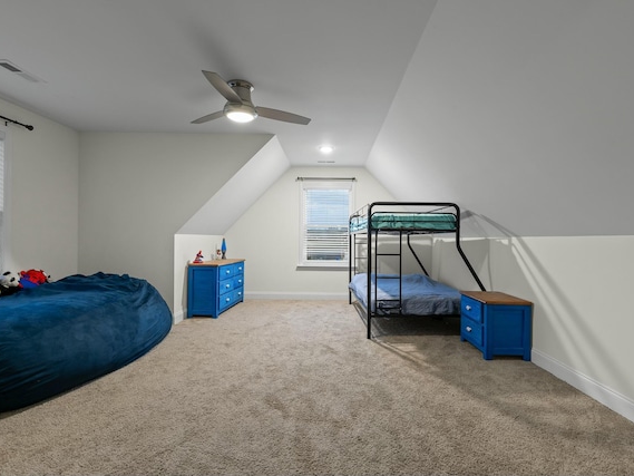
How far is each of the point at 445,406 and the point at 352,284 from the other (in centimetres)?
267

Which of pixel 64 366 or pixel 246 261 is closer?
pixel 64 366

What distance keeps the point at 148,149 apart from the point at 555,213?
4340mm

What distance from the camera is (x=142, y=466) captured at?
1.51m

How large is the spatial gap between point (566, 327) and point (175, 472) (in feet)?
8.83

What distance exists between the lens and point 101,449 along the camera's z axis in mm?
1643

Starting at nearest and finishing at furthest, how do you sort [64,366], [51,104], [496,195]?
[64,366]
[496,195]
[51,104]

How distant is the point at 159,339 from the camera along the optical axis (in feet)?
10.9

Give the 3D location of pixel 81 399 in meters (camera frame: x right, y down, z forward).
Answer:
(-1.54, 1.06, 2.17)

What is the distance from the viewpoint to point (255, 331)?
370 cm

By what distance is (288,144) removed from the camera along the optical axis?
14.6 feet

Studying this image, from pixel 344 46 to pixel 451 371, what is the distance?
2.56 m

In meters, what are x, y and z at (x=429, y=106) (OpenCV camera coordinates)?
(0.92, -1.08, 2.62)

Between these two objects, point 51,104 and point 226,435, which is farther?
point 51,104

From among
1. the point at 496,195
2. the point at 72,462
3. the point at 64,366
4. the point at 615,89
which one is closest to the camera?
the point at 615,89

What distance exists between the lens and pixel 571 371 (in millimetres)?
2308

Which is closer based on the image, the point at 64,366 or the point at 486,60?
the point at 486,60

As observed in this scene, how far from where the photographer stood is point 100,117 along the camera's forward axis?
3649mm

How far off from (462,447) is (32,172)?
15.2 ft

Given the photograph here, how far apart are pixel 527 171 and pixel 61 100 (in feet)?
13.6

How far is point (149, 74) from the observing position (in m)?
2.63

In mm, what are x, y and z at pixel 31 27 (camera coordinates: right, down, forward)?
(-1781, -1318, 2081)

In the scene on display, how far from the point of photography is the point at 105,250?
4177mm
